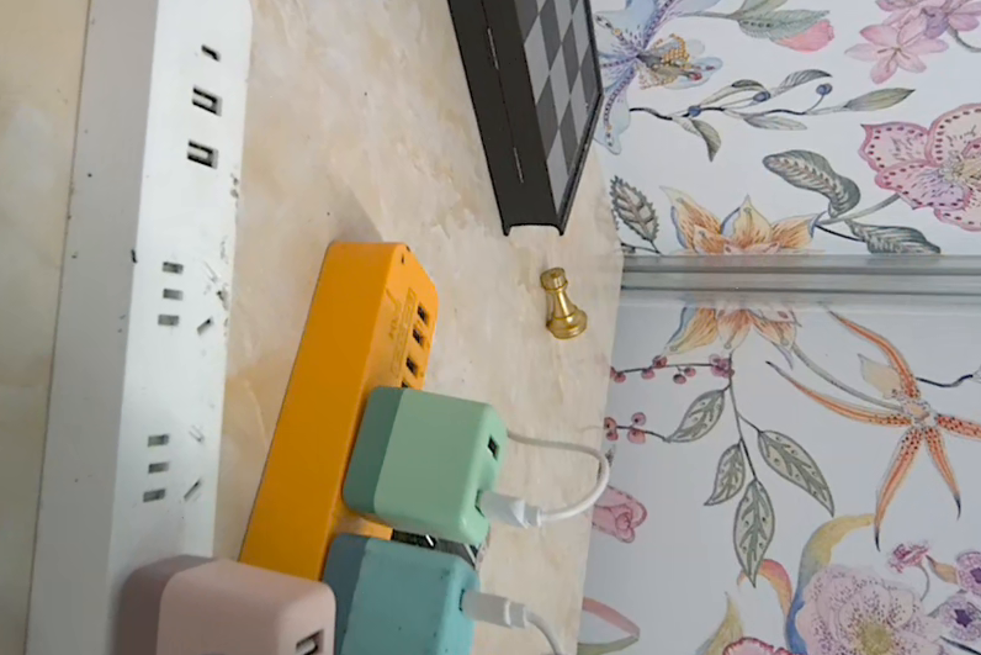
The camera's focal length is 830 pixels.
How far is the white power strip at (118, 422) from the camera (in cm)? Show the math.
Real size ~ 4.5 cm
Edge pixels: (48, 416), (221, 432)
Apparent size = sqrt((221 - 48)**2 + (432 - 416)**2) = 174 px
Distance = focal length * real size / apparent size = 830 * 4.5 / 174 = 21.5 cm
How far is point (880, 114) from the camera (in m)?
0.711
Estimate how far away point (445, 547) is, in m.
0.291
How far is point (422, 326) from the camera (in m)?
0.343
